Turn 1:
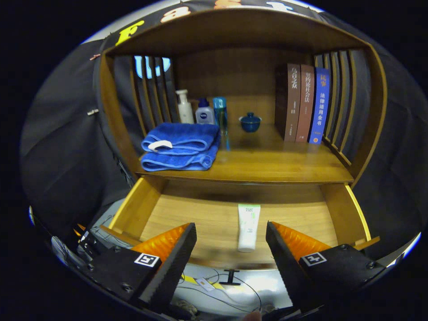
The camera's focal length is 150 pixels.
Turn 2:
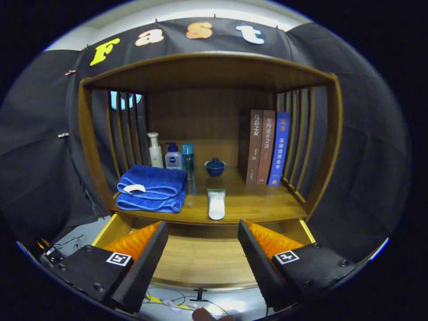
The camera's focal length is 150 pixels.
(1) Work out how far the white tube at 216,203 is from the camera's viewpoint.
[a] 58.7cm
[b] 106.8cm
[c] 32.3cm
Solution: [c] 32.3cm
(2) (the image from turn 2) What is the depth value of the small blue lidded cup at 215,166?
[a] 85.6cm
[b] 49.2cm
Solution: [b] 49.2cm
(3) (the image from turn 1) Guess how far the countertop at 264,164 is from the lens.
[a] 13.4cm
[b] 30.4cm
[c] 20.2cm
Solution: [b] 30.4cm
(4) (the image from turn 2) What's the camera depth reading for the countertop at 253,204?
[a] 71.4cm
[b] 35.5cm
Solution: [b] 35.5cm
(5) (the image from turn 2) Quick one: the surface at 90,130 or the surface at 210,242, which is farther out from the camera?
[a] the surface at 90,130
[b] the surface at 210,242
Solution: [b] the surface at 210,242
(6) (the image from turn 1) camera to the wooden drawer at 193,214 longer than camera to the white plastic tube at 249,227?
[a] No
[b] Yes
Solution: [b] Yes
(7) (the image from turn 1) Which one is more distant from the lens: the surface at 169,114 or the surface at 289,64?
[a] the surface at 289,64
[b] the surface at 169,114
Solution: [b] the surface at 169,114
